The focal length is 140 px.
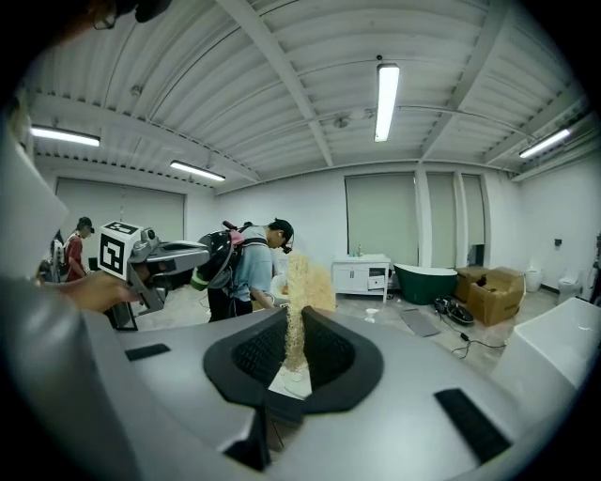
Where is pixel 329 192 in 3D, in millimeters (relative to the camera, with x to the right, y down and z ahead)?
(620, -1040, 3069)

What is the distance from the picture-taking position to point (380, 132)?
4.798 ft

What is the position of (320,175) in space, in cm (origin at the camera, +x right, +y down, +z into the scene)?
(44.5, -146.5, 311.4)

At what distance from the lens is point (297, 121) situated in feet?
5.397

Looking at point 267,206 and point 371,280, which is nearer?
point 371,280

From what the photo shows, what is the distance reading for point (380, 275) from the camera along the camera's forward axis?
2252 mm

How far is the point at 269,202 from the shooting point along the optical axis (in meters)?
3.577

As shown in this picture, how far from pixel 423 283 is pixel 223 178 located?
168.56 inches

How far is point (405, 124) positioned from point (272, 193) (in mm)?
3129

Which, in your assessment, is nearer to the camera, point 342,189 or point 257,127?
point 257,127

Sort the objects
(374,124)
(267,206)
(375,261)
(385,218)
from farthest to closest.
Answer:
(267,206)
(385,218)
(375,261)
(374,124)

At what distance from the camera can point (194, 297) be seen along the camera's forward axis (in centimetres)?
249.7

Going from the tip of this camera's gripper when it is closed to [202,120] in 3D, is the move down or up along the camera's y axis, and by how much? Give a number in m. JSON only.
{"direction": "up", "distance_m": 1.672}

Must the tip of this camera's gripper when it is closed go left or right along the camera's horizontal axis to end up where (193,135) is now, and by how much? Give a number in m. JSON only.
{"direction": "left", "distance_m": 1.672}

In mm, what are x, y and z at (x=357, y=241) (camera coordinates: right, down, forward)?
(1196, 73, 2927)

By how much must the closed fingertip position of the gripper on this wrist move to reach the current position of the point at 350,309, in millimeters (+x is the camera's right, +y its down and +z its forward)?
(813, 1111, 2012)

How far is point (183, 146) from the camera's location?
1610 mm

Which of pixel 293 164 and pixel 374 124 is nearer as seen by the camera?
pixel 374 124

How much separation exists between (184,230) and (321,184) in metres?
4.021

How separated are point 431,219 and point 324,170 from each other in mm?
2565

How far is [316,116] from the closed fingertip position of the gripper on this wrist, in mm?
2266

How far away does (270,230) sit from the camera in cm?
112.8

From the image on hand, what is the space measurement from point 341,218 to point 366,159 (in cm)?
134.3

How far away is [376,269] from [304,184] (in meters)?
2.394

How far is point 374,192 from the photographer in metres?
2.789

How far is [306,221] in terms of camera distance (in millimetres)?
3252

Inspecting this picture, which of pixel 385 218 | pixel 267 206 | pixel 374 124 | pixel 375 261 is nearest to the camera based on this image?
pixel 374 124
